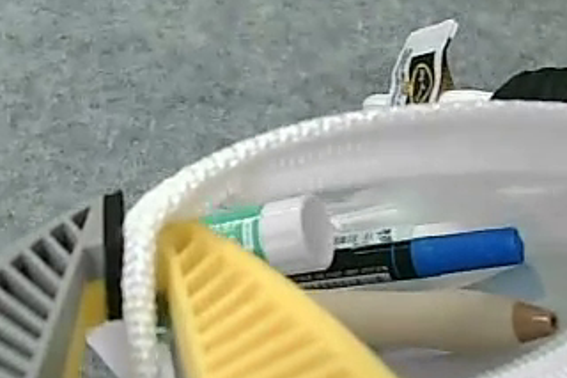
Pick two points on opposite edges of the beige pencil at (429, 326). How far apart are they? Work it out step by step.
Actual span ≈ 1.0 cm
Edge pixels: (429, 290), (429, 348)
Apparent span = 348 - 290 = 58 px
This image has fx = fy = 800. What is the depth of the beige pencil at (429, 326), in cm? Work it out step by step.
Depth = focal length × actual span / apparent span = 800 × 1.0 / 58 = 13.8 cm
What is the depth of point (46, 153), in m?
0.346
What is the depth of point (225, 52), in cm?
37.8
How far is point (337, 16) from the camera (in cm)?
39.1
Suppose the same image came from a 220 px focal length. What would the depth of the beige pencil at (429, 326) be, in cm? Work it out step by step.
Depth = focal length × actual span / apparent span = 220 × 1.0 / 58 = 3.8 cm
